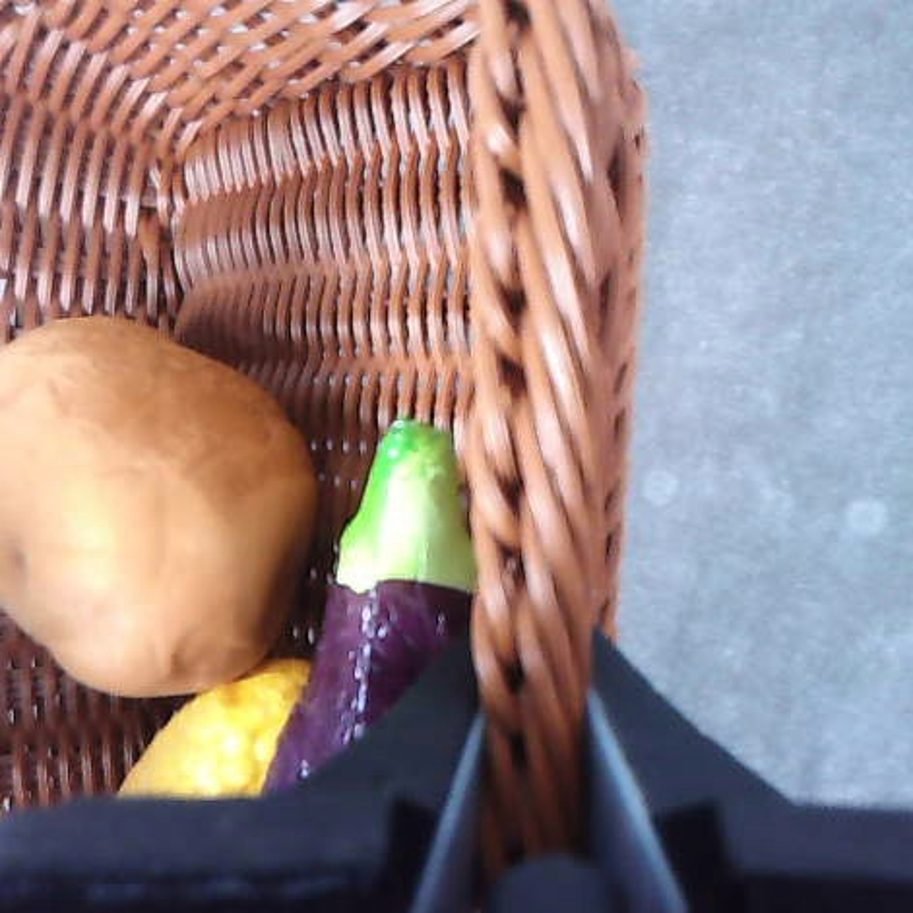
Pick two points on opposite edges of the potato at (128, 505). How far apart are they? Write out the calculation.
Real size: about 6.8 cm
Edge pixels: (53, 657), (203, 355)
Size in the image = sqrt((203 - 53)^2 + (657 - 355)^2) = 337 px
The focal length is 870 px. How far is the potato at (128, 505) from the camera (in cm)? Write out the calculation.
Distance from the camera = focal length * real size / size in the image = 870 * 6.8 / 337 = 17.6 cm
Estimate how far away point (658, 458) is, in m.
0.280
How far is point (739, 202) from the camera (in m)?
0.282
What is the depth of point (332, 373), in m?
0.207
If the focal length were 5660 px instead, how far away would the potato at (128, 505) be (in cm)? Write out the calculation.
Distance from the camera = focal length * real size / size in the image = 5660 * 6.8 / 337 = 114.2 cm
